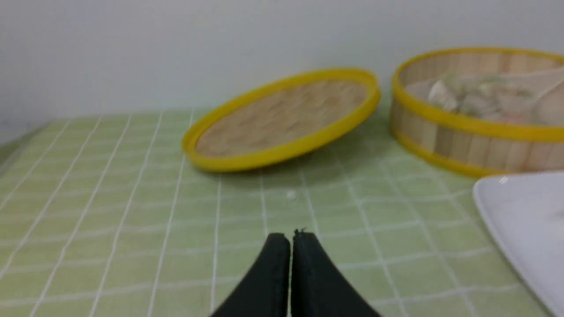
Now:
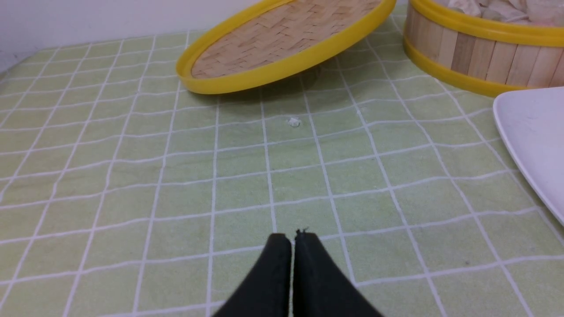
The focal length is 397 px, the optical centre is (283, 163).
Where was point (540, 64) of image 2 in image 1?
[513, 152]
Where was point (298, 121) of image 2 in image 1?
[295, 196]
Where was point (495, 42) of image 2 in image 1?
[471, 134]
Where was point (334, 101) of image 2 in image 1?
[328, 178]
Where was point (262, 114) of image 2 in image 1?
[261, 188]
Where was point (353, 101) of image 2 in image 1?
[346, 178]
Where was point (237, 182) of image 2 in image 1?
[238, 252]
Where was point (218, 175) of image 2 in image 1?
[219, 245]
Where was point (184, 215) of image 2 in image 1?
[186, 283]
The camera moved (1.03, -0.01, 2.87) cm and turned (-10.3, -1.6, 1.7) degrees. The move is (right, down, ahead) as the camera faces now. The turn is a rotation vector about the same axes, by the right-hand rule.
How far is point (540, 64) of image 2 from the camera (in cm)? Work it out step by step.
Same point in image 1: (513, 152)
Lens distortion: small
With the camera's turn undone = (513, 152) rotated by (10.3, 1.6, -1.7) degrees = (532, 71)
Parallax in x = 532 - 540 = -8 px, too small to triangulate
Depth by eye: about 35.9 cm
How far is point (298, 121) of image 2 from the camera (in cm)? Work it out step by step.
Same point in image 1: (295, 196)
Lens distortion: small
With the camera's turn undone = (295, 196) rotated by (10.3, 1.6, -1.7) degrees = (306, 124)
Parallax in x = 306 - 298 = 8 px, too small to triangulate
Depth by eye: about 39.6 cm
